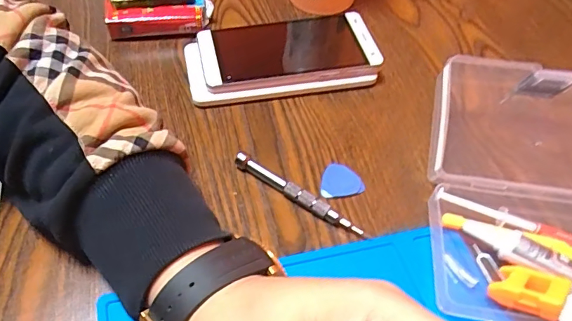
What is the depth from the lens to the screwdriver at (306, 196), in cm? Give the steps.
Edges: (235, 156), (367, 238)
Real size across the line of sight ≈ 10.5 cm
Size in the image = √((367 - 235)² + (238 - 156)²) = 155 px
Focal length ≈ 450 px
Depth = focal length × real size / size in the image = 450 × 10.5 / 155 = 30.5 cm
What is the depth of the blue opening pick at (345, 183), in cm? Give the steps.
Edges: (320, 185), (365, 186)
Real size across the line of sight ≈ 3.2 cm
Size in the image = √((365 - 320)² + (186 - 185)²) = 45 px
Depth = focal length × real size / size in the image = 450 × 3.2 / 45 = 32.0 cm
